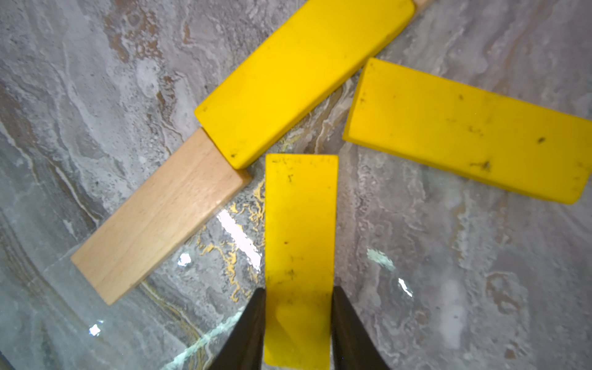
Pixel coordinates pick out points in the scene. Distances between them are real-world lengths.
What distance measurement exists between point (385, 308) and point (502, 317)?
0.180ft

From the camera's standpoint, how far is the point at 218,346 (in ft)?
0.371

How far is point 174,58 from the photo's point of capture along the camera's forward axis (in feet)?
0.329

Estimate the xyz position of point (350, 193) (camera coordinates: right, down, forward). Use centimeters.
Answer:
(2.6, 0.5, 10.0)

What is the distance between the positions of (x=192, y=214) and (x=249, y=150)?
0.123 ft

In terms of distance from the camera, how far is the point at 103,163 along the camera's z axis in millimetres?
109

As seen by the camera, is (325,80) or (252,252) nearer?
(325,80)

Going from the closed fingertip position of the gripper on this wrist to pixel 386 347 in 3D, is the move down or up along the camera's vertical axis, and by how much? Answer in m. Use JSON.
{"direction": "down", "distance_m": 0.029}

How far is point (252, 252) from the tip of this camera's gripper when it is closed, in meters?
0.030

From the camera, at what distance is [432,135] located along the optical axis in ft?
0.264

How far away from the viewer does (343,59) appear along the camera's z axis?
3.18 inches

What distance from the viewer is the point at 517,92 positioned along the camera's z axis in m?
0.090

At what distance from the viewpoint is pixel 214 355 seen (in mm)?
114

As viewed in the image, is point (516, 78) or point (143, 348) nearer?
point (516, 78)

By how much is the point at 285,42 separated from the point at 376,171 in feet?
0.212

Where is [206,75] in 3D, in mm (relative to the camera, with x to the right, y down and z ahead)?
(-43, -48, 100)

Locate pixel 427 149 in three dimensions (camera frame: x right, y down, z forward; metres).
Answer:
(0.051, -0.012, 0.081)

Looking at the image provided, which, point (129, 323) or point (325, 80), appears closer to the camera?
point (325, 80)

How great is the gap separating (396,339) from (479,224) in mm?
66

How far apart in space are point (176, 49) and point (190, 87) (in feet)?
0.059

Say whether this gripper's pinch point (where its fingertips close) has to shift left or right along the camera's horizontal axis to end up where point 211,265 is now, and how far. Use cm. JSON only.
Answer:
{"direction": "left", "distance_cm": 4.5}

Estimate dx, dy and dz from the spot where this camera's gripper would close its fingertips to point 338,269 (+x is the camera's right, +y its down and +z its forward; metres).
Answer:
(0.021, -0.010, 0.009)

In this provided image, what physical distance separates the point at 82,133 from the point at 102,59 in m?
0.037

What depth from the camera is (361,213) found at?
0.100 meters

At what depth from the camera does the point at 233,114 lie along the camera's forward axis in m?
0.086
